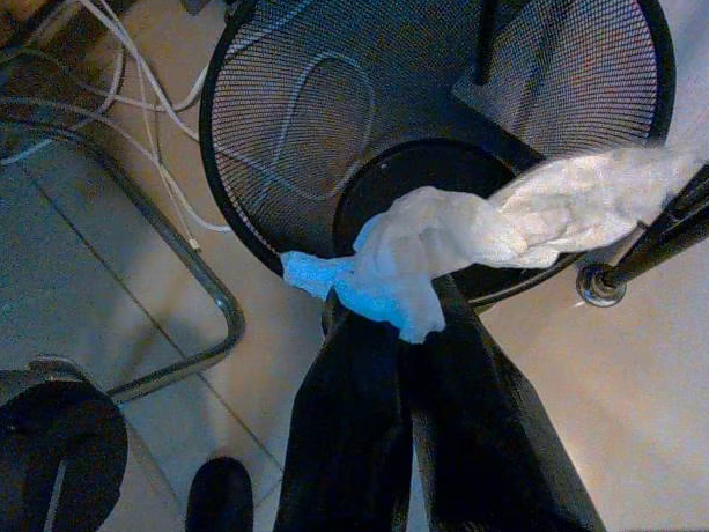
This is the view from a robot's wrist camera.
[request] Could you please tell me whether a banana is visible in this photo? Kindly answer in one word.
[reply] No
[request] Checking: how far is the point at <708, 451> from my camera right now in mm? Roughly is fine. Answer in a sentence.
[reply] I'd say 420 mm.
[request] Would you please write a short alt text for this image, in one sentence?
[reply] A dark gripper holds a crumpled white tissue over a black mesh bin on a tiled floor.
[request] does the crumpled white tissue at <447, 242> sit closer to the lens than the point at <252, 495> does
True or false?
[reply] True.
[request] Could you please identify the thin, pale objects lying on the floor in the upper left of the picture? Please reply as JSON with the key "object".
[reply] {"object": "cables"}
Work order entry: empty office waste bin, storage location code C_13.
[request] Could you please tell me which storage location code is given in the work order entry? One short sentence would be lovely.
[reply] The storage location code is C_13.
